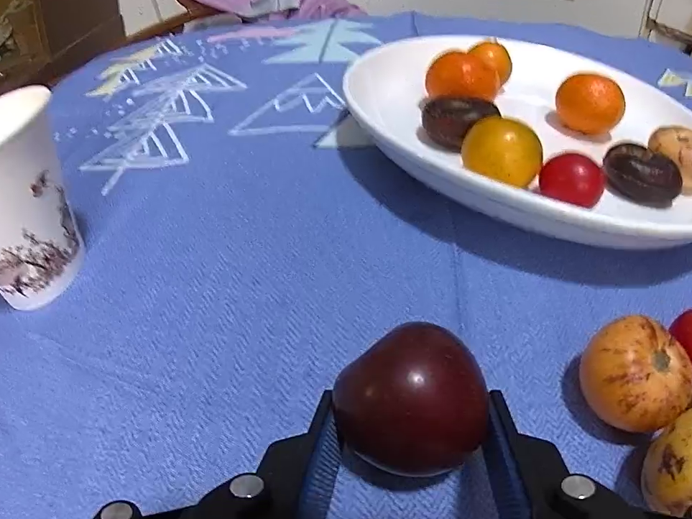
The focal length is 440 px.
What's the camera's distance to the white oval plate? No need to be exact. Reply in plain English.
The distance from the camera to the white oval plate is 10 in.
Estimate the true distance between the dark red plum at (411, 397) and the white oval plate at (389, 88). No need to be exact. Reply in plain English.
As the crow flies, the dark red plum to the white oval plate is 9 in.
Planning a pinch grasp: is the dark red plum narrower than the 2 in finger gap?
Yes
